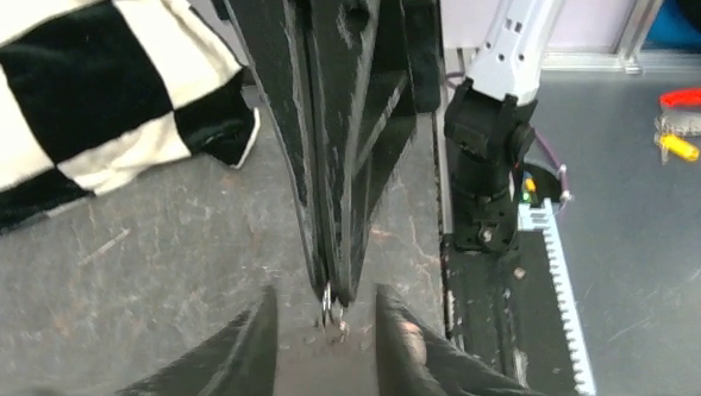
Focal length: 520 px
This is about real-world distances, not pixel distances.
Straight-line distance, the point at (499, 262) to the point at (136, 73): 0.472m.
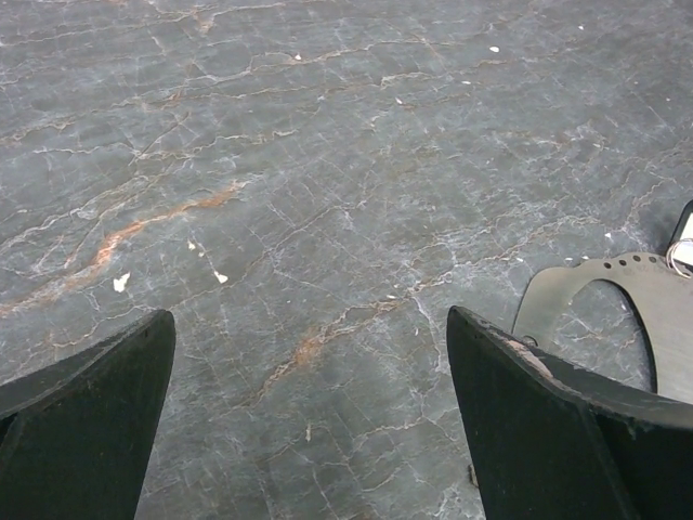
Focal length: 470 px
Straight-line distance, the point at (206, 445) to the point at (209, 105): 0.205m.
